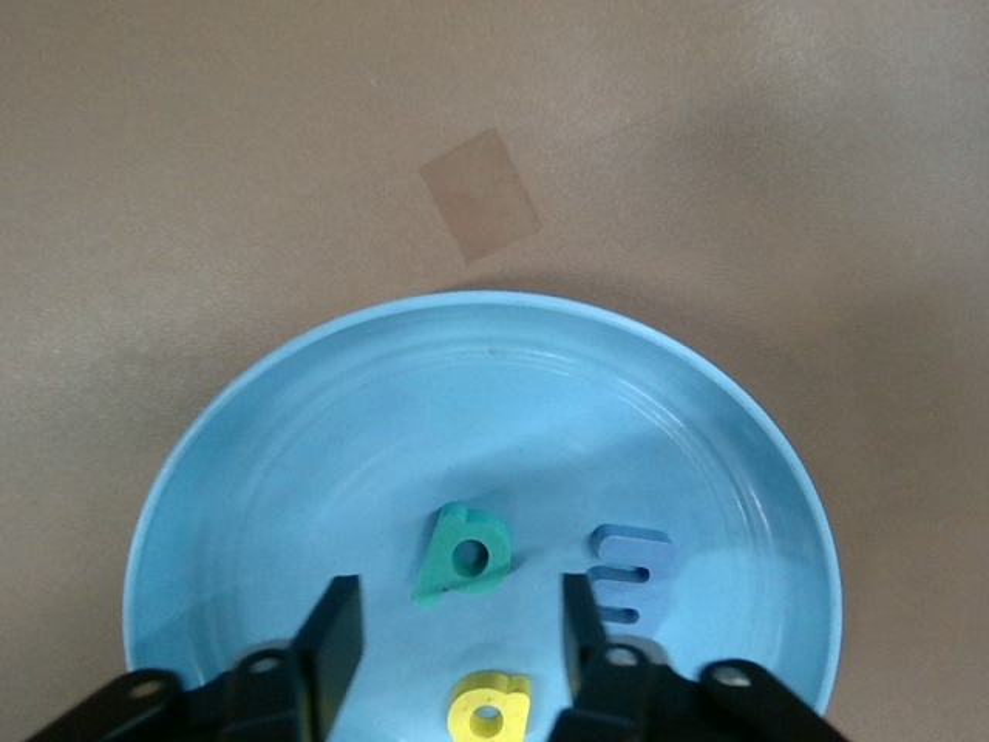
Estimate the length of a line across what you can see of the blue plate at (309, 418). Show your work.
Physical size ≈ 18.0 cm
Edges: (141, 517), (825, 517)
Size in the image = 825 - 141 = 684 px
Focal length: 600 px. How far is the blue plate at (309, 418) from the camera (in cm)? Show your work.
Distance = focal length · physical size / size in the image = 600 · 18.0 / 684 = 15.8 cm
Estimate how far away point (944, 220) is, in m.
0.17
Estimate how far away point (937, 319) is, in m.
0.17
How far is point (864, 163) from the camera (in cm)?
16.4
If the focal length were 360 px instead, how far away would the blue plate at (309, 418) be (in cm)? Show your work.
Distance = focal length · physical size / size in the image = 360 · 18.0 / 684 = 9.5 cm
